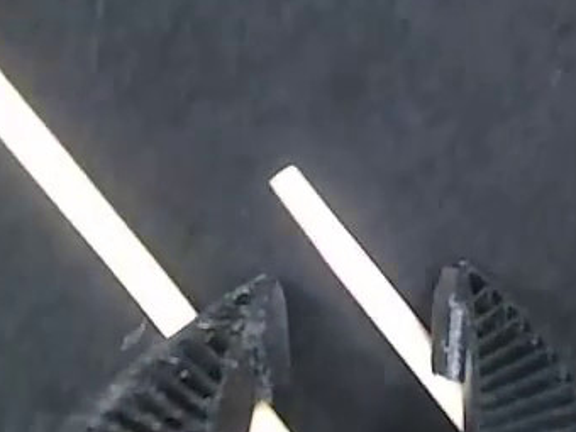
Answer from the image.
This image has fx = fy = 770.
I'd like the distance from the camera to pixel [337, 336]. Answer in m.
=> 0.130
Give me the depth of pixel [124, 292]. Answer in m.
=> 0.128
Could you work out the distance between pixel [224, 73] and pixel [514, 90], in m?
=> 0.047
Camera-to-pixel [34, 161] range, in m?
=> 0.123
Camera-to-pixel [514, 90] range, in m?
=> 0.123
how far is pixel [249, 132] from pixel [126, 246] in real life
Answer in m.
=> 0.027
